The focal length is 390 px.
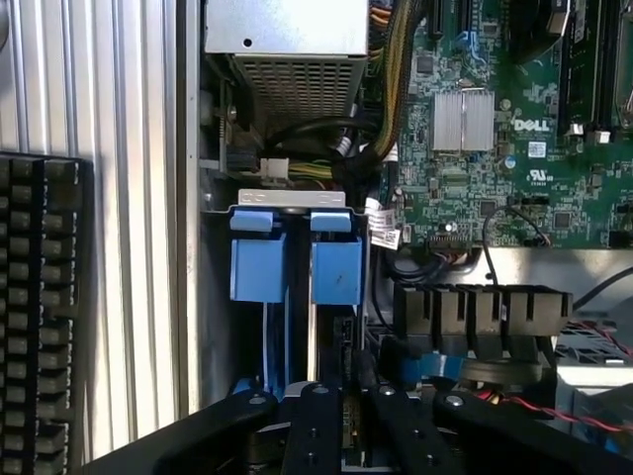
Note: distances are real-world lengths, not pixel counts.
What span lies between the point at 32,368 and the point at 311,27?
0.323 meters

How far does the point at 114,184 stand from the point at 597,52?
1.229ft

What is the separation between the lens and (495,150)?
0.295 m

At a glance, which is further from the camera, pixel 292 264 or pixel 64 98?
pixel 64 98

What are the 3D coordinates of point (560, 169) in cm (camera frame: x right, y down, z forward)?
(18.7, -5.5, 29.6)

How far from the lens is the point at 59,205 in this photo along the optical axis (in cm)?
29.7

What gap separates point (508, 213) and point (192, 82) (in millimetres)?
250

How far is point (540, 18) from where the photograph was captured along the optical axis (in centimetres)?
23.1

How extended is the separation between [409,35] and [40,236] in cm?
29.3

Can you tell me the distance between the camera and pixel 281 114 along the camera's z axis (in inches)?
9.19

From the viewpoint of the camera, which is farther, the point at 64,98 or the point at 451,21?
the point at 64,98

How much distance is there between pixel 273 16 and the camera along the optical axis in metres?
0.148

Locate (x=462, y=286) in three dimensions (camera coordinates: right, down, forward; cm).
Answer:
(9.3, 2.8, 24.8)

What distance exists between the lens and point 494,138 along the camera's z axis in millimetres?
294

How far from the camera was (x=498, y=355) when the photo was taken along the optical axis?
0.743 ft

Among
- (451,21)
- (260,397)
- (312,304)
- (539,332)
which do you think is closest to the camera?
(260,397)

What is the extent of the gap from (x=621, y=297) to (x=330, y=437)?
33.2cm

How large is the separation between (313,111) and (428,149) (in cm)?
11.0

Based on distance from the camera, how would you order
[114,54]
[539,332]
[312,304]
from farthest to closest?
[114,54] → [539,332] → [312,304]

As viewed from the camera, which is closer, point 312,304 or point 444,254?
point 312,304

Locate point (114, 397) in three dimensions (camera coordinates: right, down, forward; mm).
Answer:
(-178, 137, 340)

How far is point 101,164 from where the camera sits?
32.3 cm

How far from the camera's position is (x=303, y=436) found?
8.2 cm
